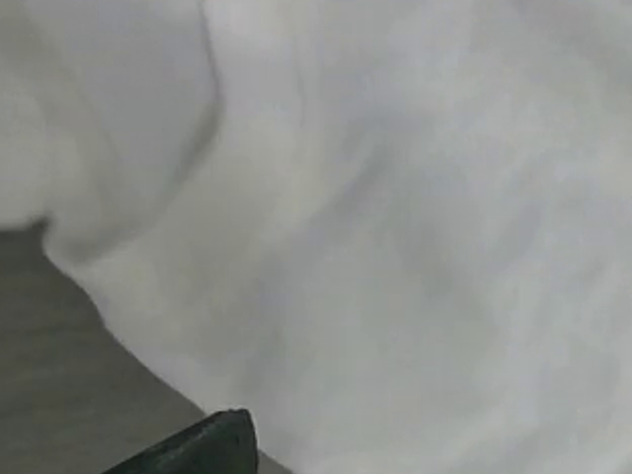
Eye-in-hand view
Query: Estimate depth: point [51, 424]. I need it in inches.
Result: approximately 9.4 inches
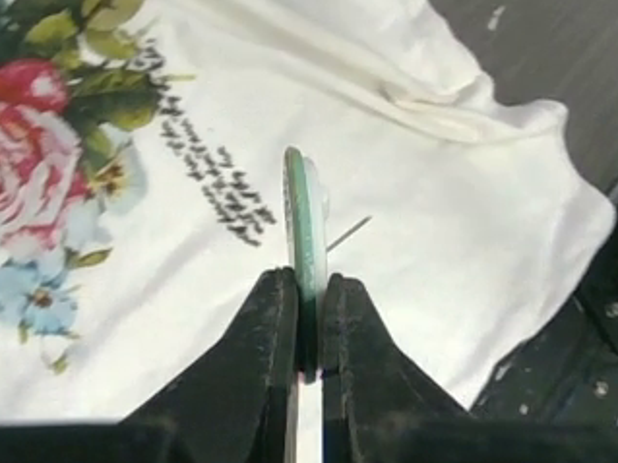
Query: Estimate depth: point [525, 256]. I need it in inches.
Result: approximately 21.0 inches
